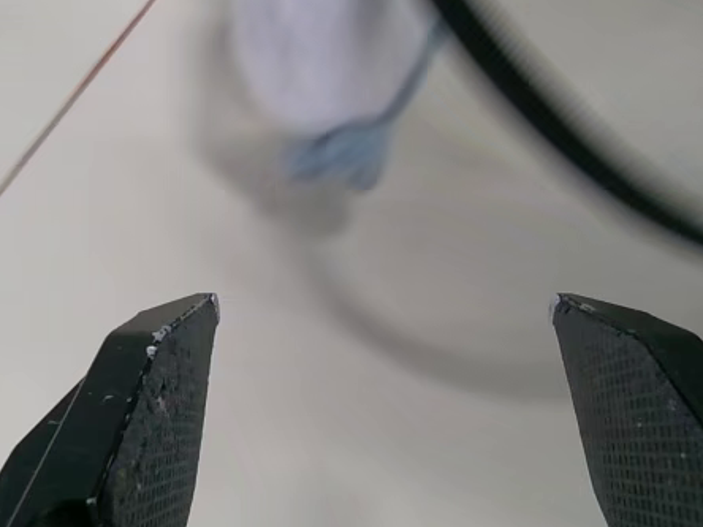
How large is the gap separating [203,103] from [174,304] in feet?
0.434

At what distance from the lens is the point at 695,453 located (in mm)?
66

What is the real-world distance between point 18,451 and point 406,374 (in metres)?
0.108

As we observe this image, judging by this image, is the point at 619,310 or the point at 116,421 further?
the point at 619,310

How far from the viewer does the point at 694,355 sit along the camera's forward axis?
74 millimetres

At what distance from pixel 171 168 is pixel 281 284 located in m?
0.058

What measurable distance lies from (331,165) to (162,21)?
0.100 meters

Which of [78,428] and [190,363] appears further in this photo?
[190,363]

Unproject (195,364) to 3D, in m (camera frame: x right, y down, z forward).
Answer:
(-0.023, 0.015, 0.090)

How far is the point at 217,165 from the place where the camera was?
199 millimetres

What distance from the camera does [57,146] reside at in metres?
0.211

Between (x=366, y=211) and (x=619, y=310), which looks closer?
(x=619, y=310)

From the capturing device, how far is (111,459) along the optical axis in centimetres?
6.0

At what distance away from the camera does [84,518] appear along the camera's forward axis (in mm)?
57

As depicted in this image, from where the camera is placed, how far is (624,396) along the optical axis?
80mm

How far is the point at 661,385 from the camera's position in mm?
72

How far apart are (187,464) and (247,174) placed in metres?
0.126

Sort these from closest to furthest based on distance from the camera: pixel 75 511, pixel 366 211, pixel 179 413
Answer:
pixel 75 511, pixel 179 413, pixel 366 211

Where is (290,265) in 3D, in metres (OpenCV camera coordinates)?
(-0.018, 0.001, 0.180)

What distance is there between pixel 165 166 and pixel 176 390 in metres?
0.138

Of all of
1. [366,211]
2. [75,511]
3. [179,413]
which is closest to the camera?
[75,511]

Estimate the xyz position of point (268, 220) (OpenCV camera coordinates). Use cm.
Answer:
(-2.5, -1.3, 18.7)

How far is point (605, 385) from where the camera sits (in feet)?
0.279
